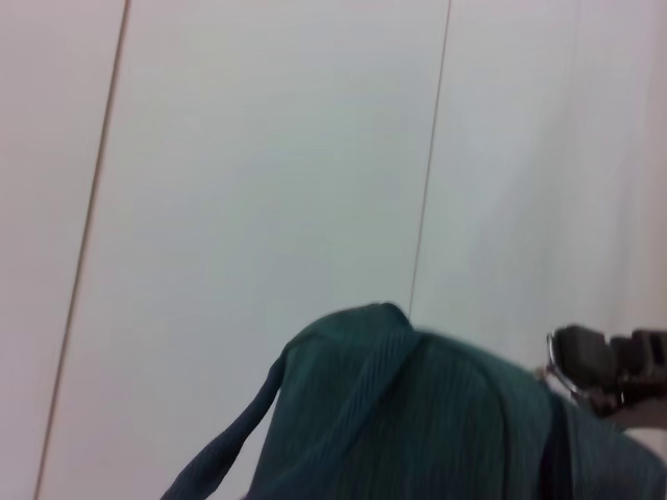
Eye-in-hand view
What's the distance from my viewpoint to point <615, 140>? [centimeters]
I'd say 106.5 centimeters.

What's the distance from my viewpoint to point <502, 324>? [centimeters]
I'd say 81.9 centimeters.

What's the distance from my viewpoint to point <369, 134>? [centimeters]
I'd say 61.1 centimeters.

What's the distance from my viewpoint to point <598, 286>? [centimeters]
I'd say 104.9 centimeters.

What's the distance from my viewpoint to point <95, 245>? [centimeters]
I'd say 42.0 centimeters.

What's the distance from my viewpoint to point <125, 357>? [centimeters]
I'd say 43.7 centimeters.

